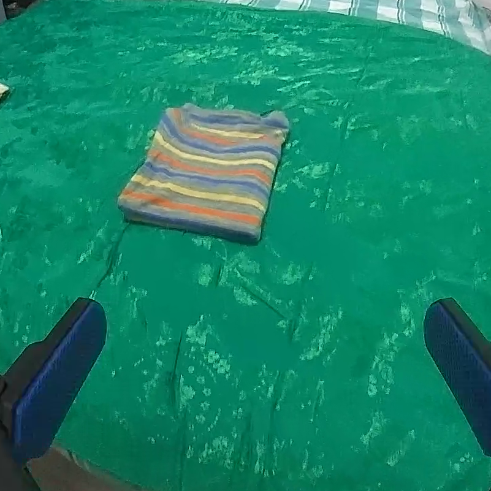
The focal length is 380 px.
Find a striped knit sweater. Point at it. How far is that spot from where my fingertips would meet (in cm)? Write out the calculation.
Where the fingertips would meet: at (267, 296), depth: about 12.9 cm
Striped knit sweater: at (204, 176), depth: about 53.4 cm
Ahead = object depth - fingertip depth = 53.4 - 12.9 = 40.5 cm
Right of the fingertips: about -8.6 cm
Down from the fingertips: about -5.9 cm
Total distance = sqrt(ahead^2 + right^2 + down^2) = sqrt(40.5^2 + (-8.6)^2 + (-5.9)^2) = 41.8 cm
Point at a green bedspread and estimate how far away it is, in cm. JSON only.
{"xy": [265, 384], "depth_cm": 34.5}
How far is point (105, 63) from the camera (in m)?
0.803
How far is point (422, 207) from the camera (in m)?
0.524
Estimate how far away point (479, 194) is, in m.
0.541
